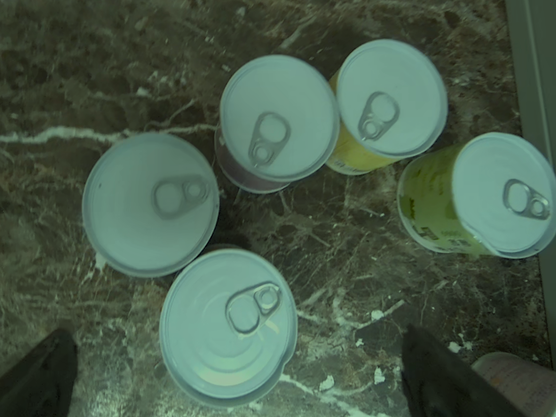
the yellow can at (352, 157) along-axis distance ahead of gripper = 5.6 in
